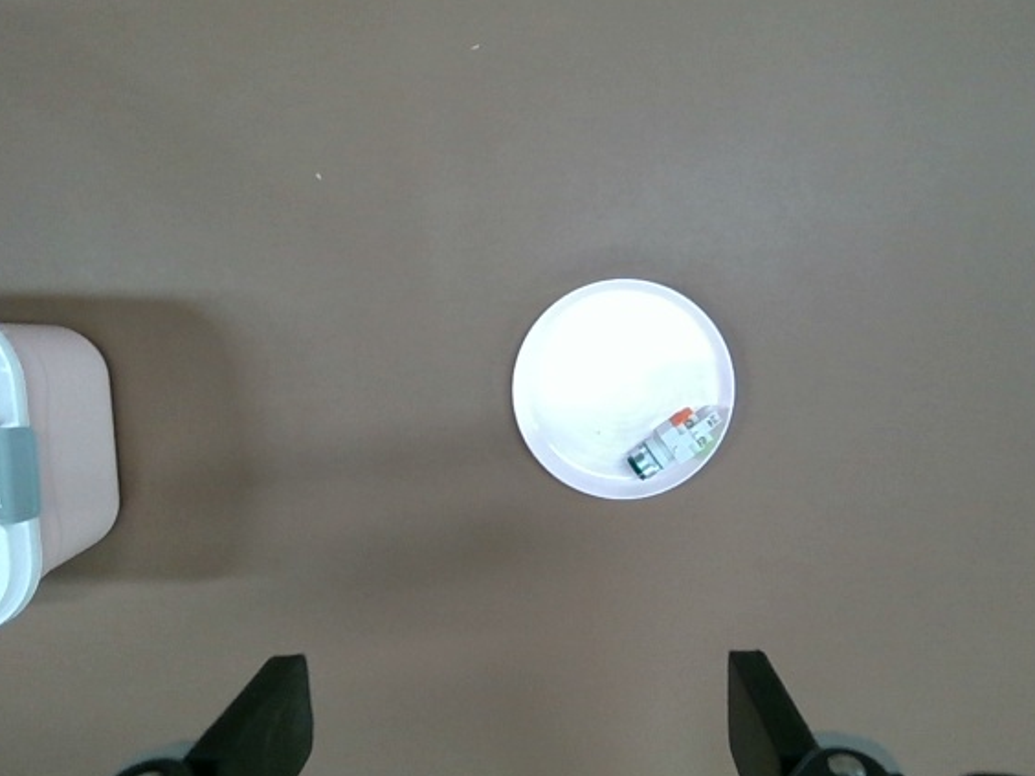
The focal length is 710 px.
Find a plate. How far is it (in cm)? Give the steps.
Pixel: (624, 354)
Edges: (512, 388), (733, 388)
Size in pixels = 733 - 512 = 221 px
Actual size ≈ 18.5 cm
Depth = focal length * actual size / size in pixels = 710 * 18.5 / 221 = 59.4 cm
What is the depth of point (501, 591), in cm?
63.5
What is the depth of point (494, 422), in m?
0.616
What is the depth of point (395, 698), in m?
0.652
